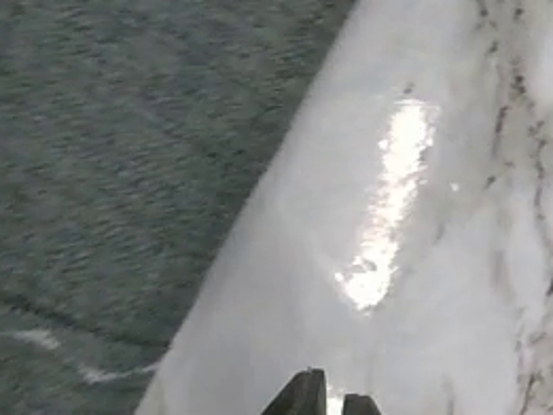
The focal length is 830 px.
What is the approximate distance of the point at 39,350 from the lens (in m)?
0.136

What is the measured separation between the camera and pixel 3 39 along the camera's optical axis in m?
0.127

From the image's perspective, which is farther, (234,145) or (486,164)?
(486,164)

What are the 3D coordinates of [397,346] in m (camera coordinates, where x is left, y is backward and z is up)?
(-0.027, -0.182, -0.031)

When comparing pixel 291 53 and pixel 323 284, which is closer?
pixel 291 53

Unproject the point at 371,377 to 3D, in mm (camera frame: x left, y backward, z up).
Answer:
(-22, -183, -38)

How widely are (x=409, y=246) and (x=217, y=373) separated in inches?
1.97

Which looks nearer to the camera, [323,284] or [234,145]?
[234,145]

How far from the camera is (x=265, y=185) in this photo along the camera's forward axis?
0.172 metres

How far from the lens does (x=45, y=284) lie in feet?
0.438

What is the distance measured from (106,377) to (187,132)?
0.044 m

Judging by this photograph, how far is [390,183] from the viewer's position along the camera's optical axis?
0.173 metres

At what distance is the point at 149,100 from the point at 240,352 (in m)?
0.069

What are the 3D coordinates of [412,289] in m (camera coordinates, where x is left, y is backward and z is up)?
(-0.030, -0.179, -0.018)

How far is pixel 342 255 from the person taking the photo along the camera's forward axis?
0.578ft

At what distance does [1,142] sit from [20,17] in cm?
1.8

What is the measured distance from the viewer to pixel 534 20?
0.168m

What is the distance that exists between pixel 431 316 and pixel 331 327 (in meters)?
0.022

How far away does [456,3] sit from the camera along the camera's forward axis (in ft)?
0.546

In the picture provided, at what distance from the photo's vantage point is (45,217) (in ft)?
0.431

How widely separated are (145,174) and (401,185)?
6.2 cm
